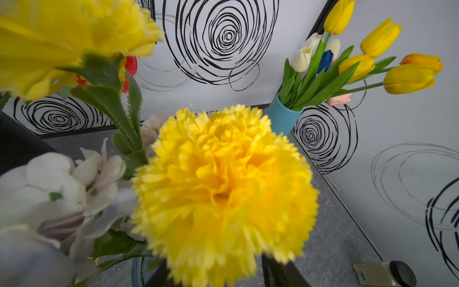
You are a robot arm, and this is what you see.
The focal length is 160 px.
With the camera turned upside down around its lens axis, which side of the vase at (282,117) would the yellow tulip bud at (381,38) be on, right or left?
left
Sliding the yellow tulip bud at (381,38) away from the vase at (282,117)? Push it left or right, as the camera sees it?
right
If I rotate the picture 90 degrees clockwise, is the gripper above or below the yellow carnation at (50,31)?
below
Is the yellow carnation at (50,31) in the direction the gripper goes when it moves left in the camera image?
yes
Would the vase at (282,117) lead if the yellow tulip bud at (381,38) and the vase at (282,117) got reeled in toward the camera together?
no
